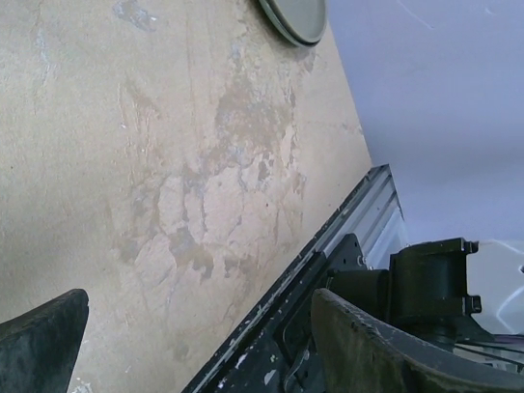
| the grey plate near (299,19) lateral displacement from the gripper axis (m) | right 0.099 |
